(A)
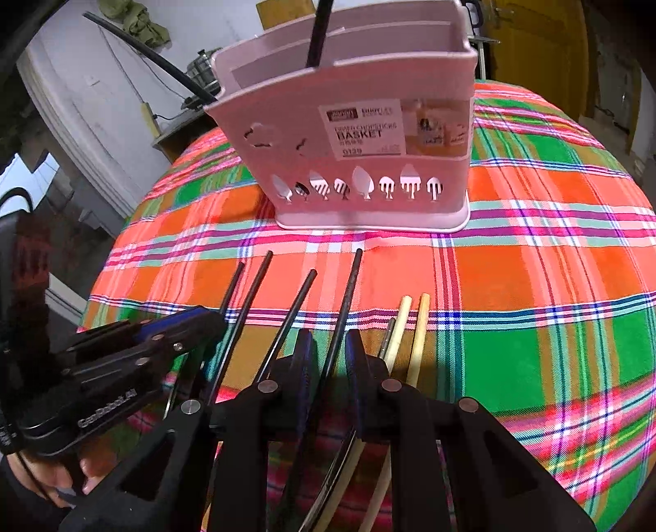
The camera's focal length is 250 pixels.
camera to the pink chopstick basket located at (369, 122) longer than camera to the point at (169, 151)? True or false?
False.
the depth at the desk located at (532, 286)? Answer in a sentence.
The desk located at (532, 286) sits about 10.6 cm away.
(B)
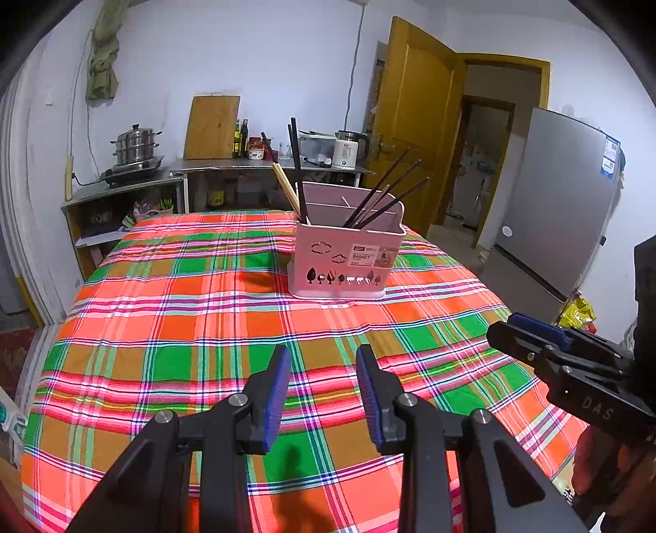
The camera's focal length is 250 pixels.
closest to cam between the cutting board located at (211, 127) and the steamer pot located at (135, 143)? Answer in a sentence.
The steamer pot is closer to the camera.
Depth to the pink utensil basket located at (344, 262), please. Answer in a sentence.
It's about 33.3 cm away.
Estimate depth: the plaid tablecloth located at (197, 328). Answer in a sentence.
It's 26.8 cm away.
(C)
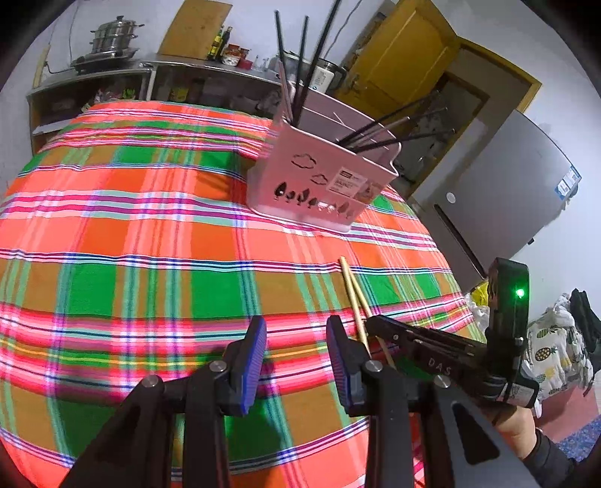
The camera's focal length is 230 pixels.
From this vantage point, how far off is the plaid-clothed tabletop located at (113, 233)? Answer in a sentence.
I'd say 15.6 cm.
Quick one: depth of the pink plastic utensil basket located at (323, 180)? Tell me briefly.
Around 23.6 cm.
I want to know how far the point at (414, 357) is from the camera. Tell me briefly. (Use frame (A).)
Approximately 10.9 cm.
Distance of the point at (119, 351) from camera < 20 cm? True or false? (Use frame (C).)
True.
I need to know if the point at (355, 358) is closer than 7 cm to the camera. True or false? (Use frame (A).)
False.
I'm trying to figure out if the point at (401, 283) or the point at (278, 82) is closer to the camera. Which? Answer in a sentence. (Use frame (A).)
It looks like the point at (278, 82) is nearer.
